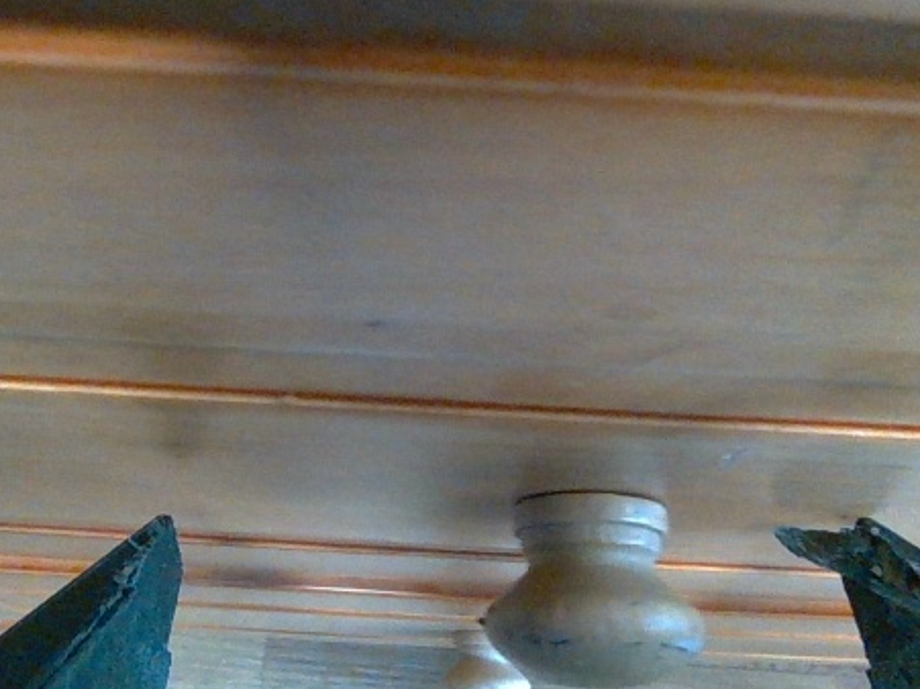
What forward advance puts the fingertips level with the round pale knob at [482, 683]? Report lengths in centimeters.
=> 7.3
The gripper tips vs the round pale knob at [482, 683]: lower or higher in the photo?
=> higher
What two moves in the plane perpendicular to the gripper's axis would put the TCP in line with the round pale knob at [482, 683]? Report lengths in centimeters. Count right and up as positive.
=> (0.6, -12.2)
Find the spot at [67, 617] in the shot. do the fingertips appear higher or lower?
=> higher
